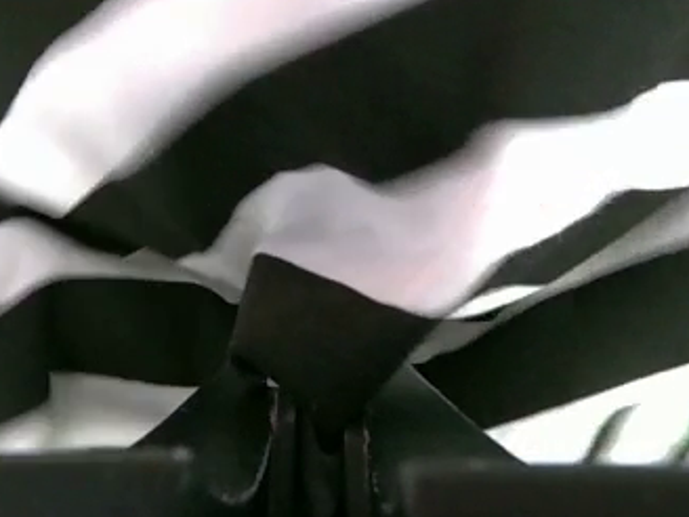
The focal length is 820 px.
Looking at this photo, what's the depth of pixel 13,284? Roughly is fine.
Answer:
6 inches.
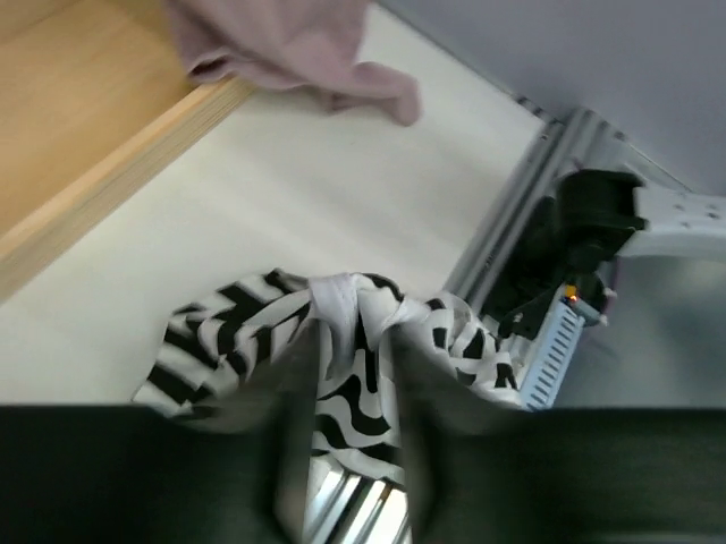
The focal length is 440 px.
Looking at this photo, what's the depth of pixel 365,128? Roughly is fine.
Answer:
22 inches.
